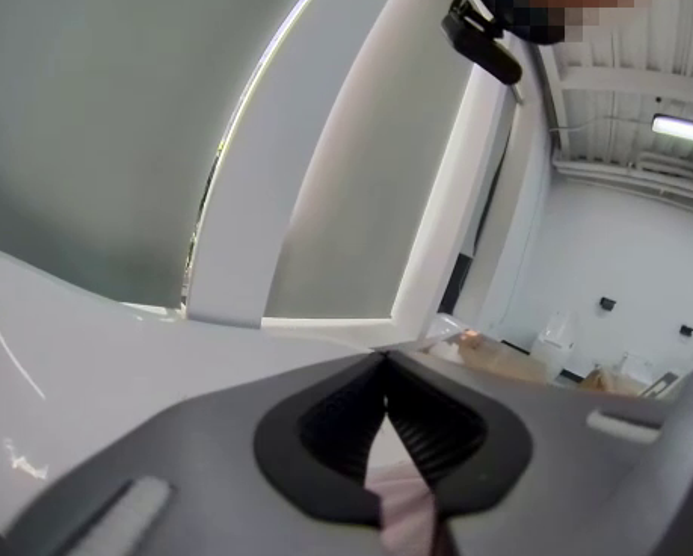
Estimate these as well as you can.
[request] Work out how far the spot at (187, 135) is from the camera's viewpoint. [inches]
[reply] Around 18.8 in
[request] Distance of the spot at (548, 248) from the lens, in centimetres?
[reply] Around 217.1 cm
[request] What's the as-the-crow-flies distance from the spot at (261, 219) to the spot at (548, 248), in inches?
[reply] Around 125.4 in
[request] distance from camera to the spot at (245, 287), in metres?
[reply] Around 0.598 m
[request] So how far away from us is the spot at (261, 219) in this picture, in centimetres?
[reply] Around 55.3 cm
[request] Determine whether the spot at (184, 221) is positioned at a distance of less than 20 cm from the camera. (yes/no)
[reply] No
